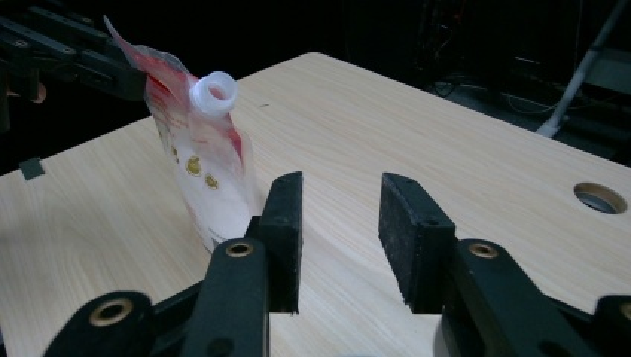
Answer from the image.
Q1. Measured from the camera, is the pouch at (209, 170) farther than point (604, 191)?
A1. No.

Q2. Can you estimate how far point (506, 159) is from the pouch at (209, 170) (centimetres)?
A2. Roughly 37.5 centimeters.

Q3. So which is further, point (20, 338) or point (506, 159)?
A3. Point (506, 159).

